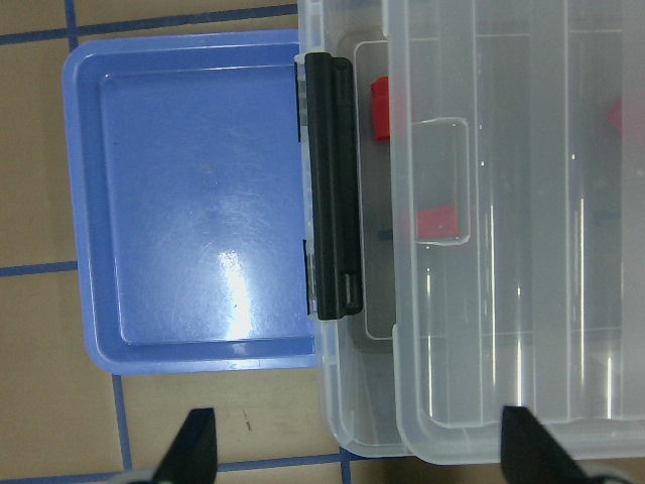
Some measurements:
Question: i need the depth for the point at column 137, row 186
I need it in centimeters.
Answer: Somewhere near 48.8 cm.

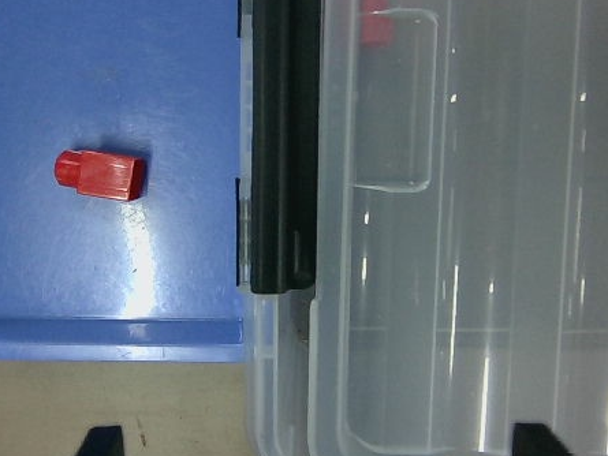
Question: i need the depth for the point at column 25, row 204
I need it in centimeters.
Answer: Somewhere near 46.3 cm.

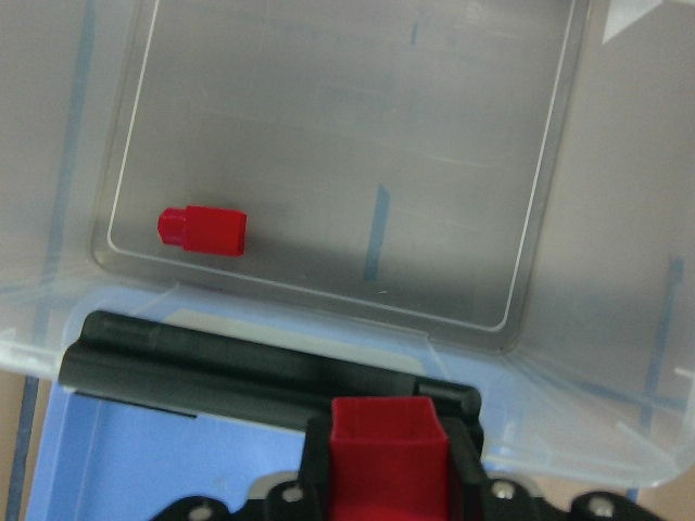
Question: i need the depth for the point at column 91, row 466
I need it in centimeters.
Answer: Somewhere near 37.7 cm.

